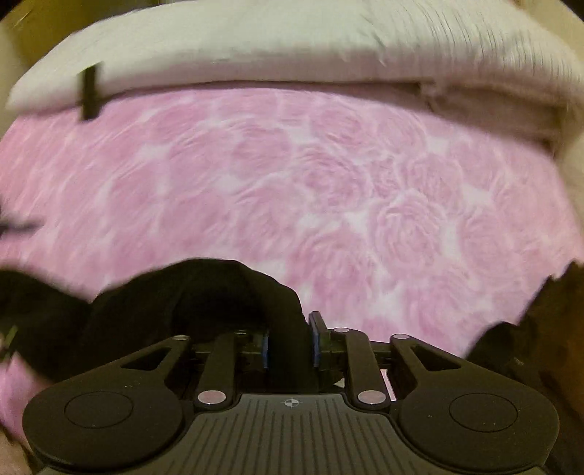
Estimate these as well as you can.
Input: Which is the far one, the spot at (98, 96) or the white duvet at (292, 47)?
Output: The spot at (98, 96).
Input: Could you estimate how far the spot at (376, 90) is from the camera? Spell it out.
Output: Forty-eight centimetres.
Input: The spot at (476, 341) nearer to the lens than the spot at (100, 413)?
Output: No.
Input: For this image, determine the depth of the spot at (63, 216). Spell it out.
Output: Thirty-seven centimetres.
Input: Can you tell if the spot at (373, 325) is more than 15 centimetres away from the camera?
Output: Yes.
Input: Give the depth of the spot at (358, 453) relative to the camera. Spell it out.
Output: Four centimetres.
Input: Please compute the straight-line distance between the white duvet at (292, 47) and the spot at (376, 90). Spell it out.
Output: Nineteen centimetres.
